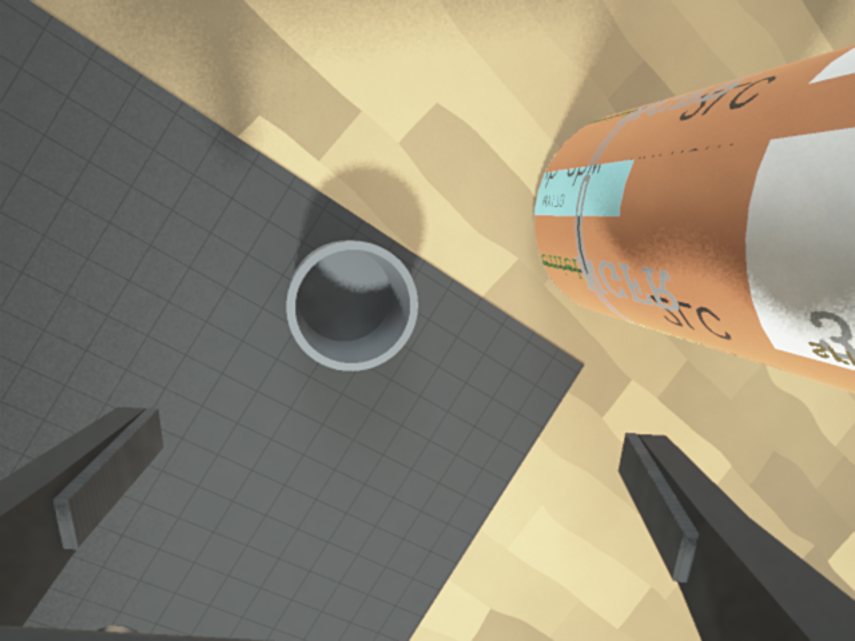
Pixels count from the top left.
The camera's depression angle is 72 deg.
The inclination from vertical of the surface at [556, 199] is 0 deg.
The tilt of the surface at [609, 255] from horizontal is 90 deg.
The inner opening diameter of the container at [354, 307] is 1.2 inches.
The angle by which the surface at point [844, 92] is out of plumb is 0 deg.
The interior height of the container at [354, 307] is 0.8 inches.
